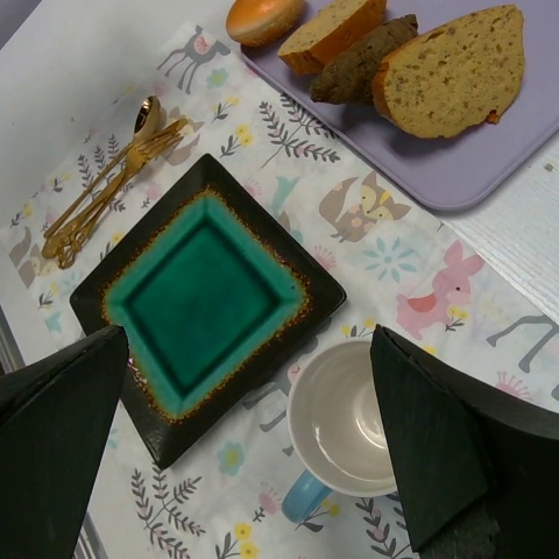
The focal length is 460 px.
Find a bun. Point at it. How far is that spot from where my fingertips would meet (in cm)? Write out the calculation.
Where the fingertips would meet: pixel (248, 337), depth ~ 14.9 cm
Bun: pixel (264, 19), depth ~ 42.9 cm
Ahead = object depth - fingertip depth = 42.9 - 14.9 = 28.0 cm
Right of the fingertips ~ 0.3 cm
Down from the fingertips ~ -27.0 cm
Distance = sqrt(ahead**2 + right**2 + down**2) = sqrt(28.0**2 + 0.3**2 + (-27.0)**2) = 38.9 cm
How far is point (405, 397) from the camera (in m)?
0.116
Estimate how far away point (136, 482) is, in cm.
40.3
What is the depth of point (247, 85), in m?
0.466
